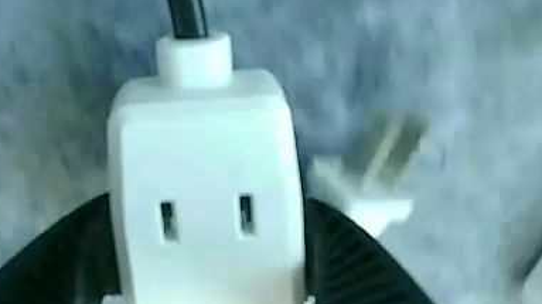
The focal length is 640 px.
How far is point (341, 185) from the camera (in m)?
0.134
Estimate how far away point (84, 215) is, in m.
0.112
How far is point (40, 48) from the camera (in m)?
0.126
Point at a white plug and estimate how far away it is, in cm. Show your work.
Location: (205, 191)
Opposite edges: (113, 214), (302, 198)
Span in the image = √((302 - 113)² + (214 - 198)²) = 190 px
Real span ≈ 3.0 cm
Depth = focal length · real span / span in the image = 640 · 3.0 / 190 = 10.1 cm
